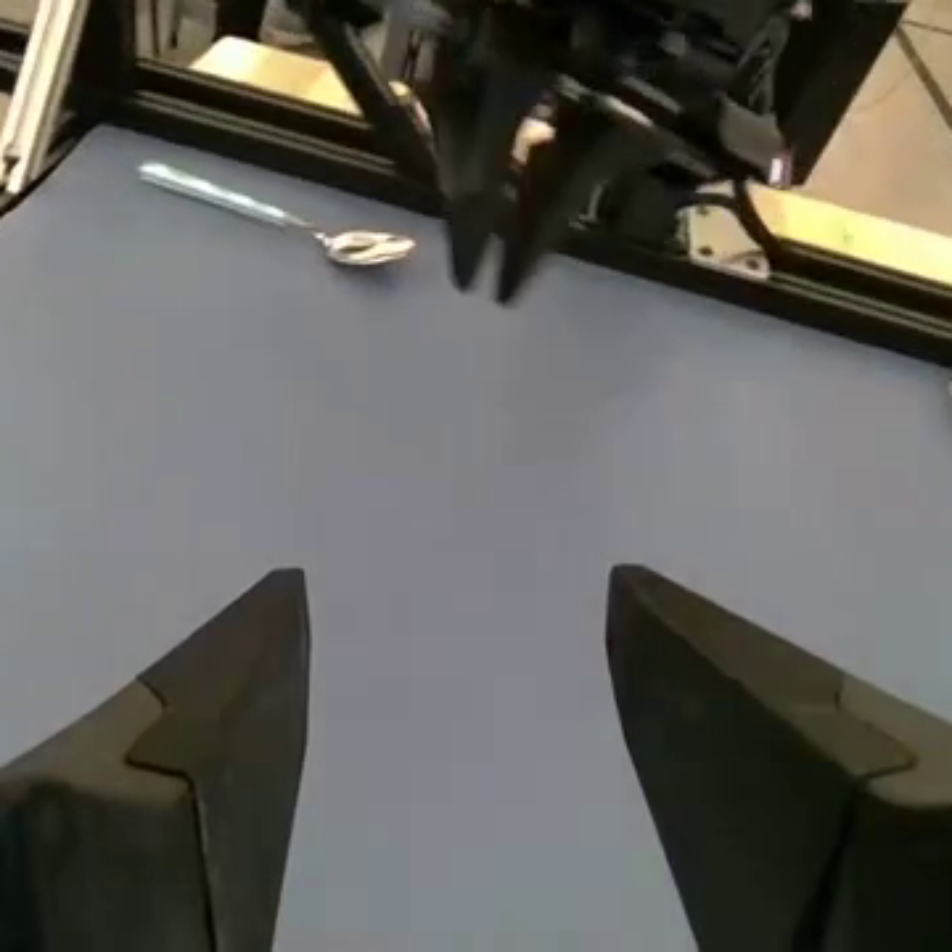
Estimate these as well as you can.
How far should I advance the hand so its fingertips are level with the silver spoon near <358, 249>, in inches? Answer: About 17.0 inches, forward only.
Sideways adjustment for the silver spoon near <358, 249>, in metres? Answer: About 0.015 metres left.
